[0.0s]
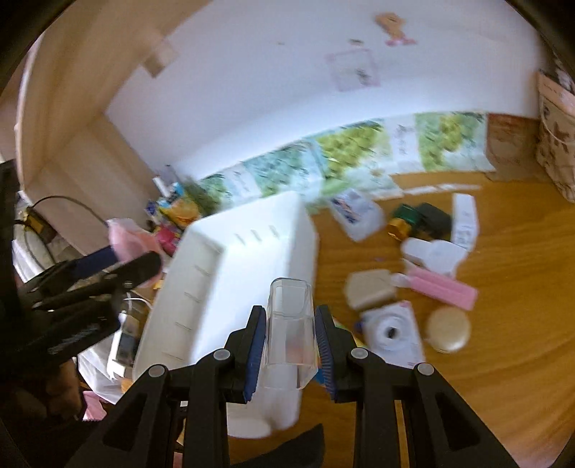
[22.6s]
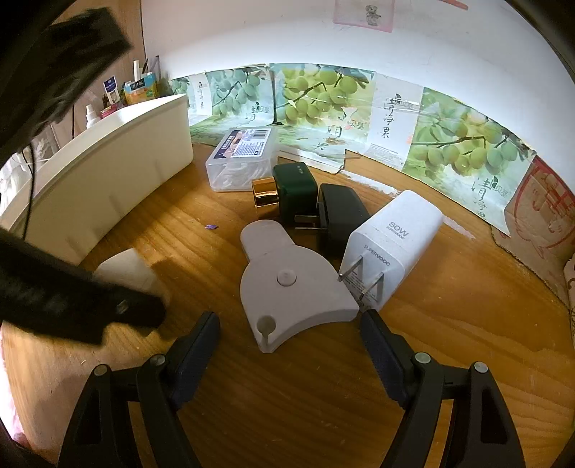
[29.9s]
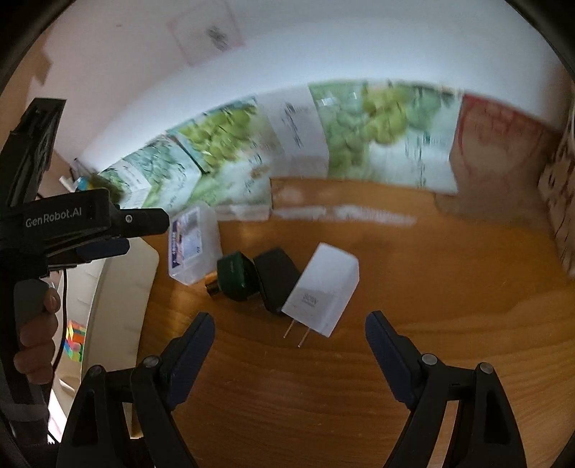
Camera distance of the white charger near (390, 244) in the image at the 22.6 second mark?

8.8 cm

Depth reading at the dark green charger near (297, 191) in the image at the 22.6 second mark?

14.0 cm

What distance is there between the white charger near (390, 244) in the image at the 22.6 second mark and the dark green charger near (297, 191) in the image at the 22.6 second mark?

7.4 cm

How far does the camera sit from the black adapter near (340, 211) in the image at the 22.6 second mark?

14.0 cm

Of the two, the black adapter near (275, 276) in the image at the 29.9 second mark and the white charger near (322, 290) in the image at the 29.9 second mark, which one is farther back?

the black adapter

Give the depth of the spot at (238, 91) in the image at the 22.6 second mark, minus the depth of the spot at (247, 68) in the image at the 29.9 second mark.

13.1 cm

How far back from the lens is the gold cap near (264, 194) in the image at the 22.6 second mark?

14.5 cm

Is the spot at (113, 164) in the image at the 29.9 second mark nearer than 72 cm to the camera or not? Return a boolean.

true

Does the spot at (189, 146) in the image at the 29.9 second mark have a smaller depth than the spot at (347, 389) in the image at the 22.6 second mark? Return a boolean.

false

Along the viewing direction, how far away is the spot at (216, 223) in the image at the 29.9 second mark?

26.1 cm

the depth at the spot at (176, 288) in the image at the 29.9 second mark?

23.9 cm

